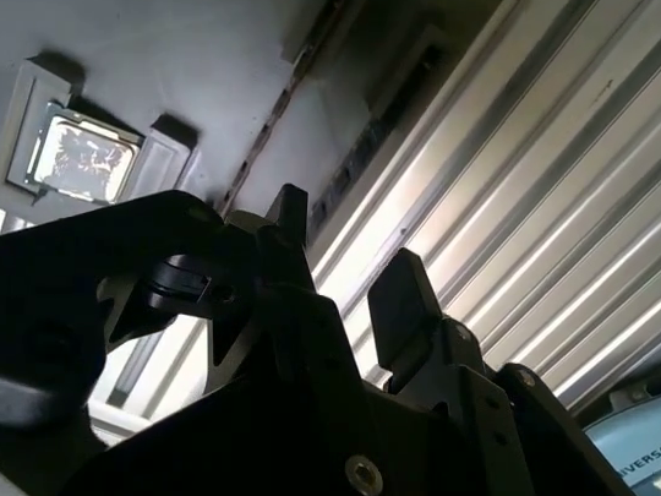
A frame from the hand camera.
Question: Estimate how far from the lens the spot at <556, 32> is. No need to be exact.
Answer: 0.19 m

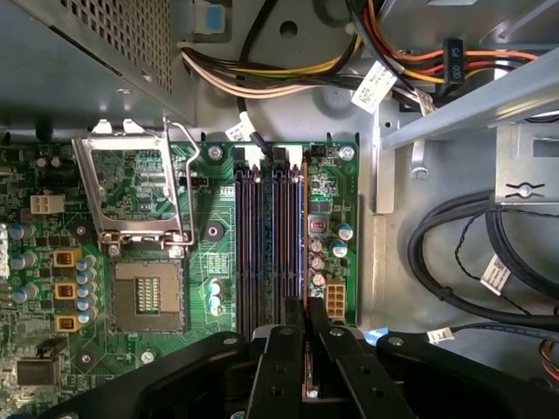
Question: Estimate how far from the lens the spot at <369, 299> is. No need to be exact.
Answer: 0.21 m

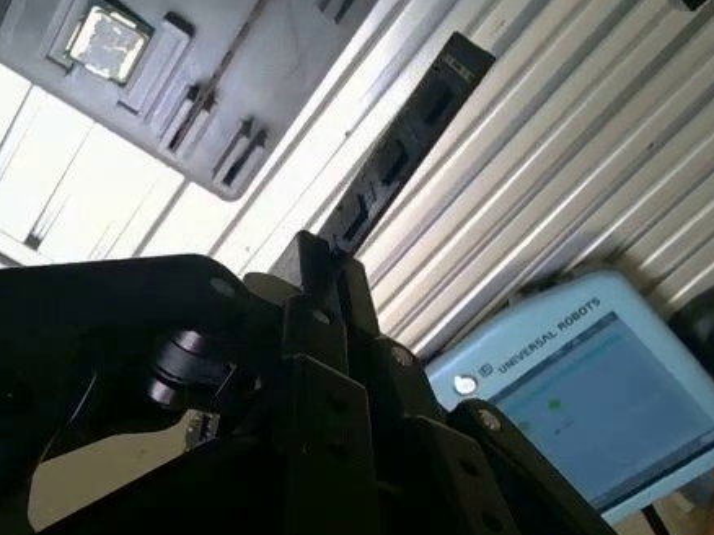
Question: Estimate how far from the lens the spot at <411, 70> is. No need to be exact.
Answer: 0.38 m

